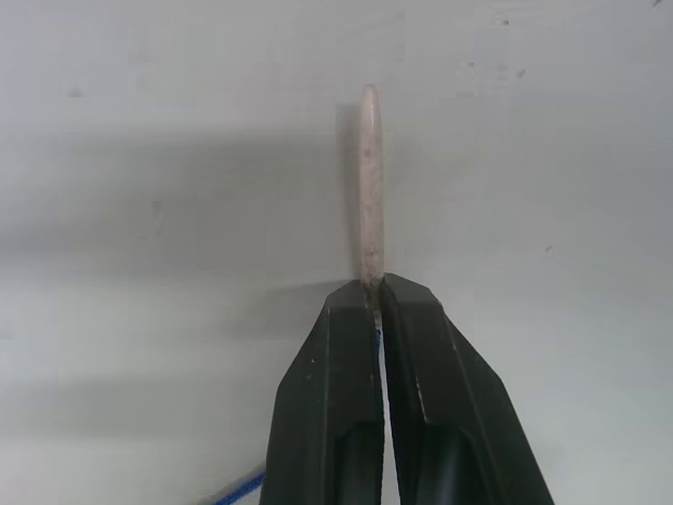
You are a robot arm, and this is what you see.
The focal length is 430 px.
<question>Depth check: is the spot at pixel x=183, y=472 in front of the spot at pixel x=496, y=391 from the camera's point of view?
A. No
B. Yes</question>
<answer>A</answer>
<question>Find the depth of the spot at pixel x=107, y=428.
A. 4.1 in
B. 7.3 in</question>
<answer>A</answer>
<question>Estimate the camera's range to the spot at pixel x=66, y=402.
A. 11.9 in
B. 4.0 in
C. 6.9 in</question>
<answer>B</answer>
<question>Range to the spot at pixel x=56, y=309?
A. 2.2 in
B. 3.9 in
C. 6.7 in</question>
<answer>B</answer>
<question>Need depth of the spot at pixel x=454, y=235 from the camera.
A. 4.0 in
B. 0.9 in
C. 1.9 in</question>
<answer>A</answer>
